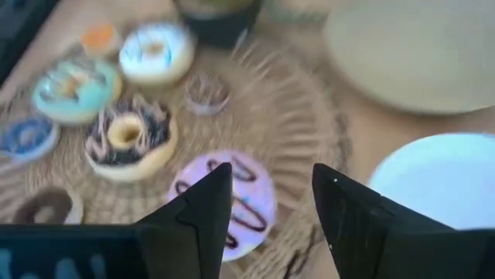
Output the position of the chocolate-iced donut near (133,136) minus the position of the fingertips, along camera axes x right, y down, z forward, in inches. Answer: (-4.3, -0.8, 4.2)
